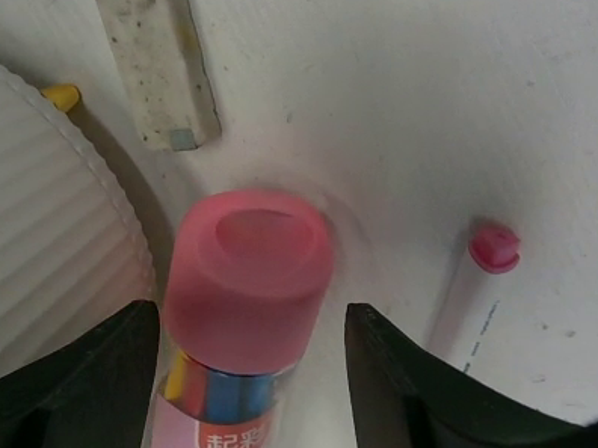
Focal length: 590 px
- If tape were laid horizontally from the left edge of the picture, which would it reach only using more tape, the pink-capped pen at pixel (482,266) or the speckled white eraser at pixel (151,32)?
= the pink-capped pen
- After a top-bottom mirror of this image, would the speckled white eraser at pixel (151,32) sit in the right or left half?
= left
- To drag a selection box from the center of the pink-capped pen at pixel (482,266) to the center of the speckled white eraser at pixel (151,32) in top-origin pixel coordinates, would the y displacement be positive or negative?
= negative
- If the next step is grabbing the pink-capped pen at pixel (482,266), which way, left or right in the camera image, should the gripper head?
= right
